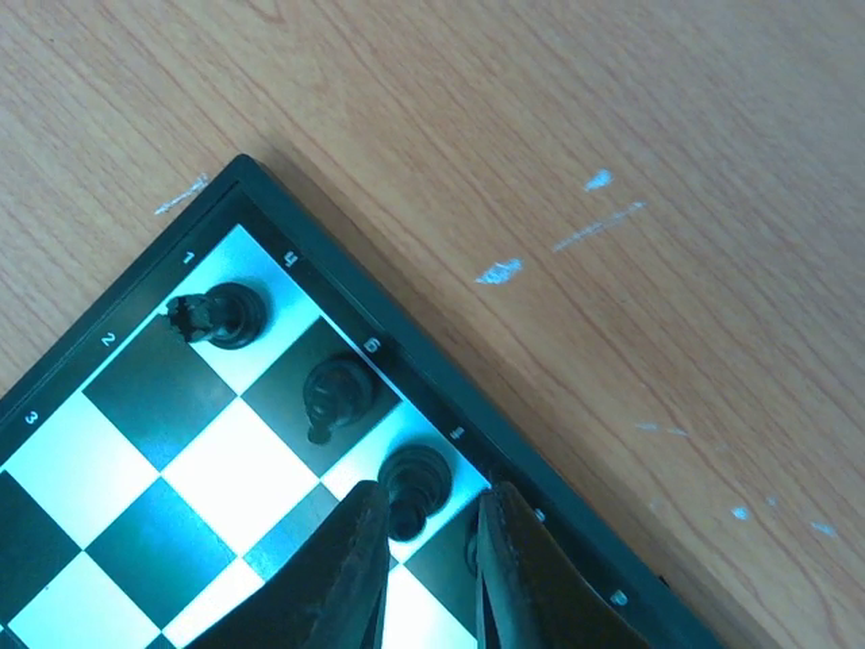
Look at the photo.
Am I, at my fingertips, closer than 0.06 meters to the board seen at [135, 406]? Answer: No.
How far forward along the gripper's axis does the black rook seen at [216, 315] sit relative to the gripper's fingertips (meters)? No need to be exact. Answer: 0.04 meters.
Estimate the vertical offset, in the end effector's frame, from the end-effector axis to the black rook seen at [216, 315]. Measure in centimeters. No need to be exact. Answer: Up: 2 centimeters.
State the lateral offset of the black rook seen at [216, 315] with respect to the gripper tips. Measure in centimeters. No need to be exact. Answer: Left: 5 centimeters.
